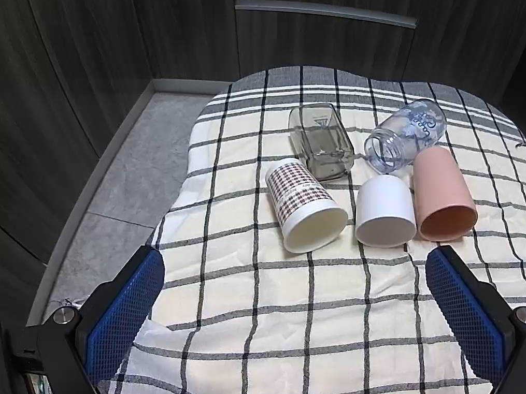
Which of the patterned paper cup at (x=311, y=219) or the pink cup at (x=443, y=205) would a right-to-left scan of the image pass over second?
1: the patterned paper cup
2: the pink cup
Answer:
1: the patterned paper cup
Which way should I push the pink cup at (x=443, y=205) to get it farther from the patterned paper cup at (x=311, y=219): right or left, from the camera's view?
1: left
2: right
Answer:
2: right
